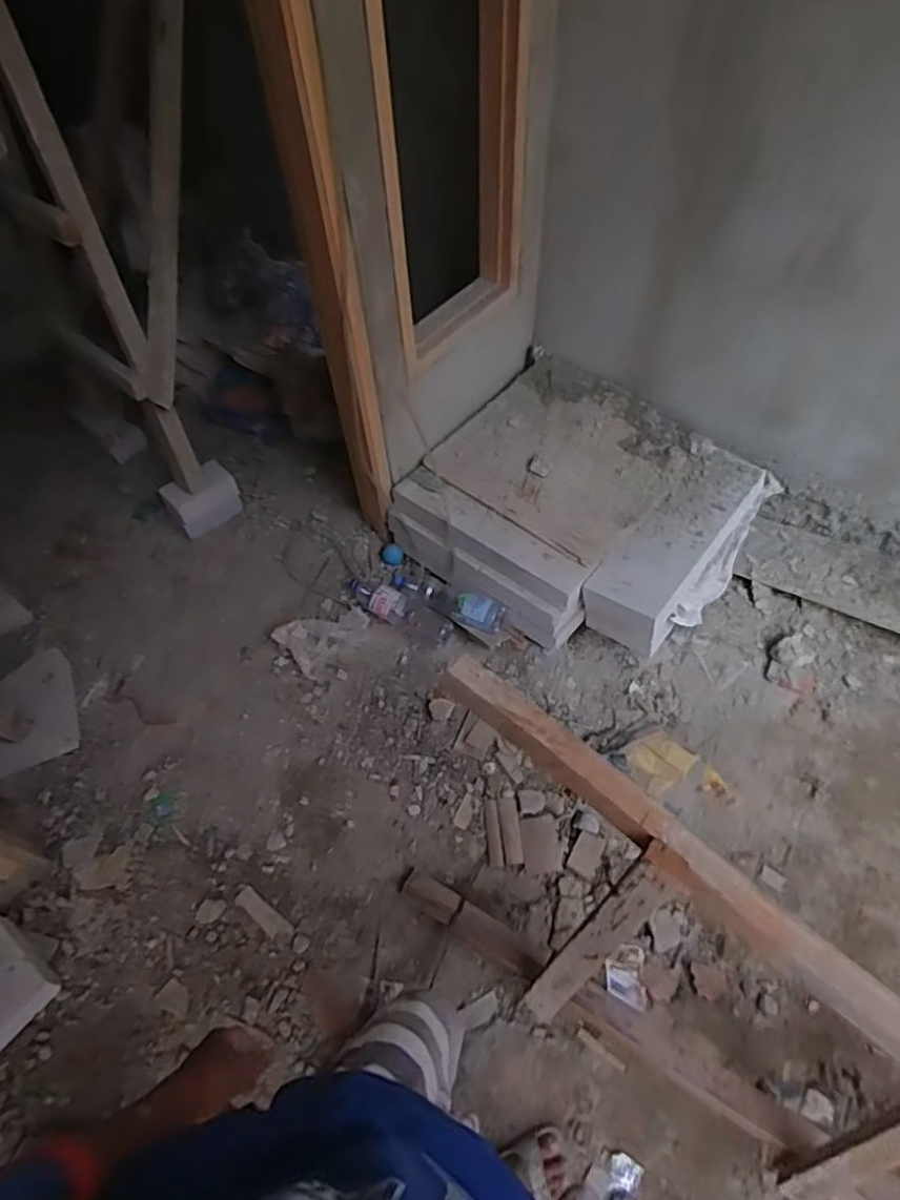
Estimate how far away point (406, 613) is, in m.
1.740
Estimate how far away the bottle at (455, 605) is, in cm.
175.8
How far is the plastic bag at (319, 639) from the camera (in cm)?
173.3
